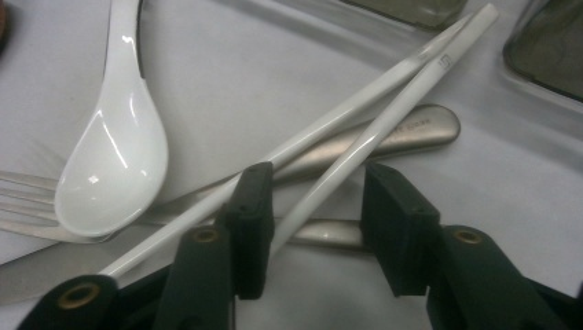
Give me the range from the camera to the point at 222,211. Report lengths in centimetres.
10 centimetres
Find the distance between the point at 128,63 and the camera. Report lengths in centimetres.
13 centimetres
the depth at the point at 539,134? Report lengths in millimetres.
115 millimetres
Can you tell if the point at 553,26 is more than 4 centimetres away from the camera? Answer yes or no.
yes
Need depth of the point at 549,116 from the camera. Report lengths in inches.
5 inches
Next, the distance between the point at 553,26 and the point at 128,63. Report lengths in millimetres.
159 millimetres
